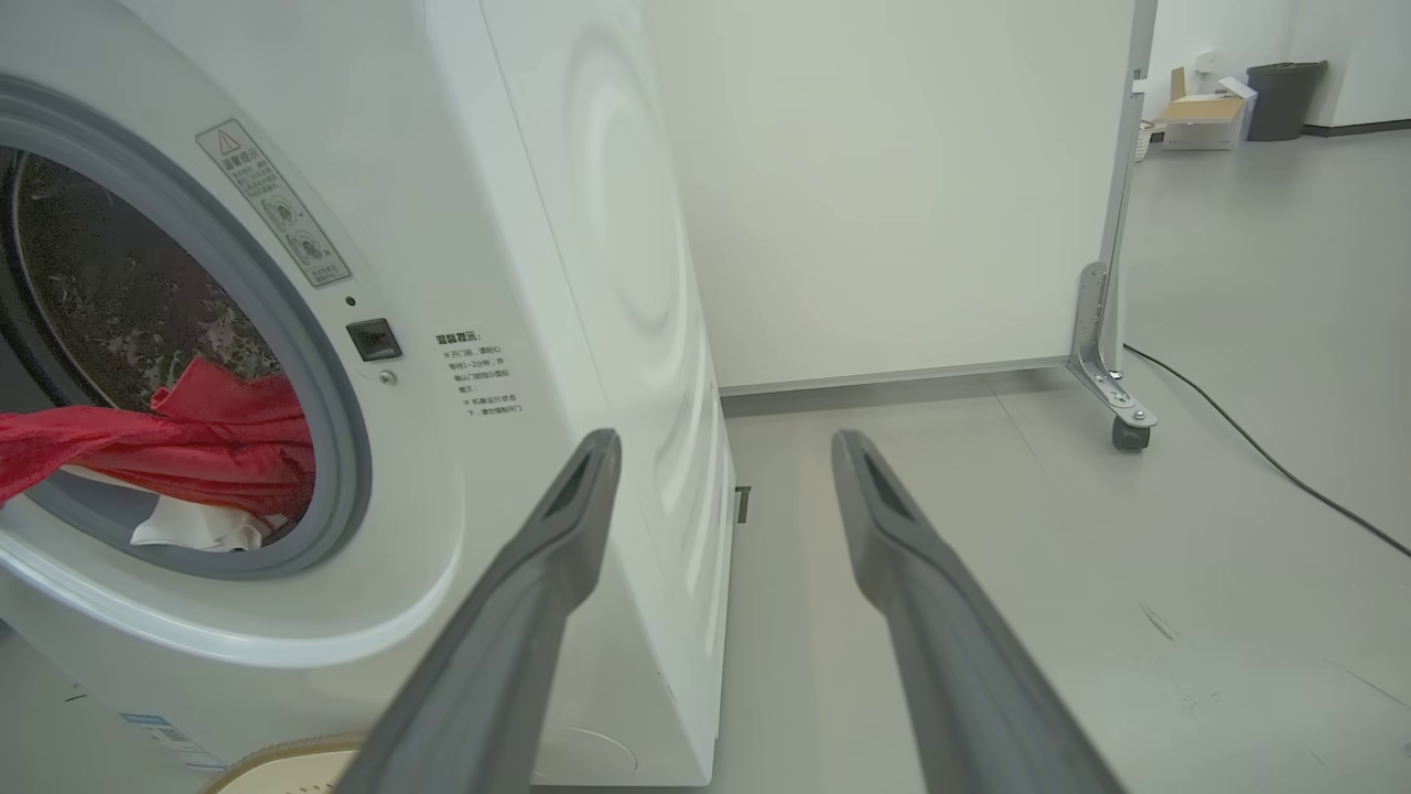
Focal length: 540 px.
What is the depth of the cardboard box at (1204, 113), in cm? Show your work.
Real size ≈ 29.0 cm
Opposite edges: (1166, 106), (1248, 123)
Size in pixels = √((1248 − 1166)² + (123 − 106)²) = 84 px
Depth = focal length × real size / size in pixels = 540 × 29.0 / 84 = 186.4 cm
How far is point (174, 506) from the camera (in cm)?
36.3
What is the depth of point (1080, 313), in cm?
77.2
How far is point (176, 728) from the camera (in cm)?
45.8
